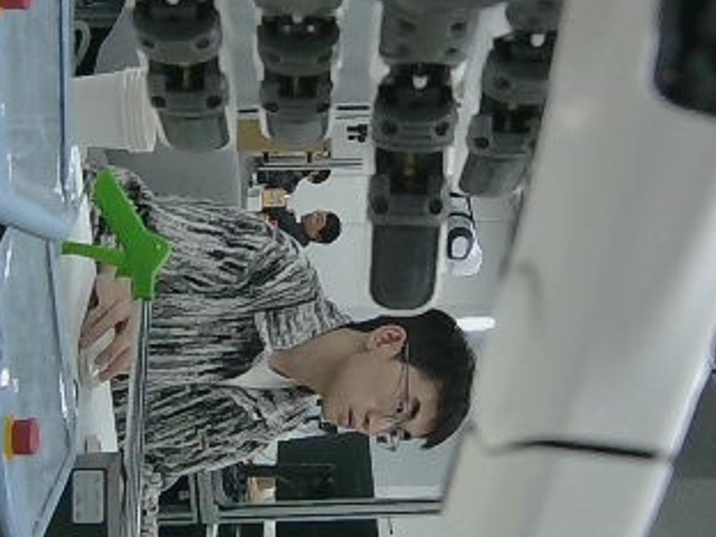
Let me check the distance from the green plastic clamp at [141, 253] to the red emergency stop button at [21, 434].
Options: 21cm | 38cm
38cm

